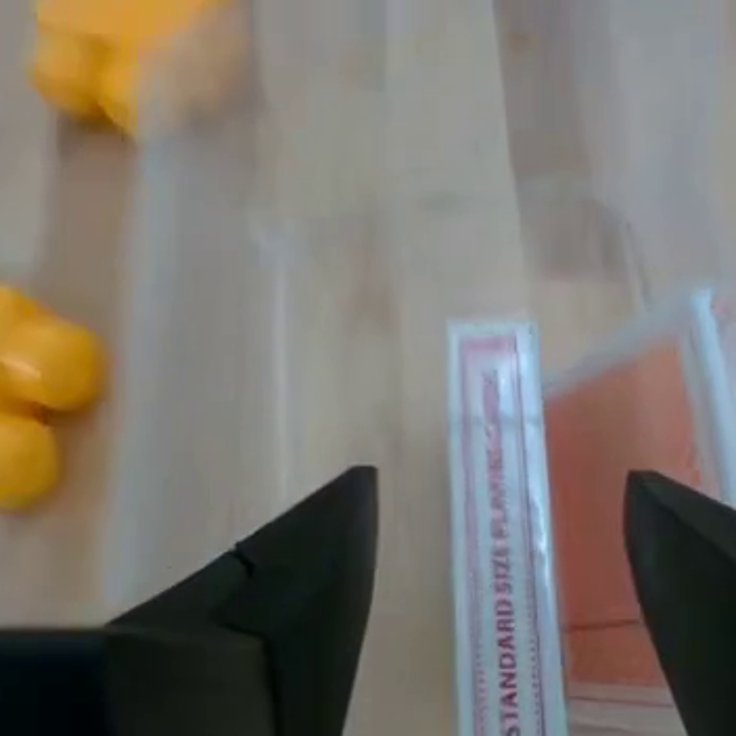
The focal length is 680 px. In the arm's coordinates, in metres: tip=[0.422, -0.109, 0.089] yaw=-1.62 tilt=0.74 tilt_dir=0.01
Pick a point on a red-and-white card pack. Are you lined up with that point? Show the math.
Red-and-white card pack: at (498, 548)
Going straight down, the gripper lands at: (500, 521)
Offset right in the image ≈ -0.001 m
Offset up in the image ≈ -0.005 m
Image right, in the arm's axes = (cos(yaw), sin(yaw)) = (cos(-1.62), sin(-1.62)) = (-0.049, -0.999)
Image up, in the arm's axes = (-sin(yaw), cos(yaw)) = (0.999, -0.049)
Move = offset right × image right + offset up × image up = -0.001 × (-0.049, -0.999) + (-0.005) × (0.999, -0.049) = (-0.005, 0.001) m
New position = tip + move = (0.422, -0.109) + (-0.005, 0.001) = (0.417, -0.108) m
Length of the move = √((-0.005)² + 0.001²) = 0.005 m
Lined up (within 0.02 m)? 0.005 < 0.02, so yes
